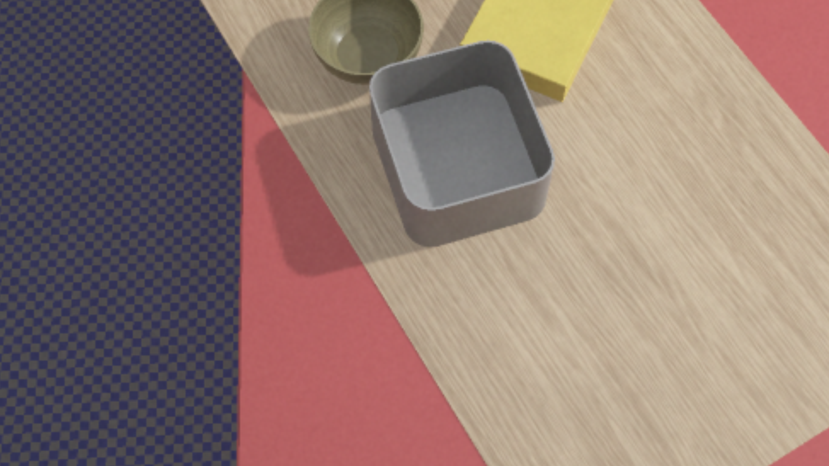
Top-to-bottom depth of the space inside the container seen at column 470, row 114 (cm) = 5.8
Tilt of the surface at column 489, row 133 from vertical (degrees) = 90
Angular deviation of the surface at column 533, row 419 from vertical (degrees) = 90
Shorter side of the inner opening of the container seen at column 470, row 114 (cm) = 10.1
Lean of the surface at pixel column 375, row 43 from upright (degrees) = 90
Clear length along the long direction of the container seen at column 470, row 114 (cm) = 11.3
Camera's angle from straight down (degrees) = 25
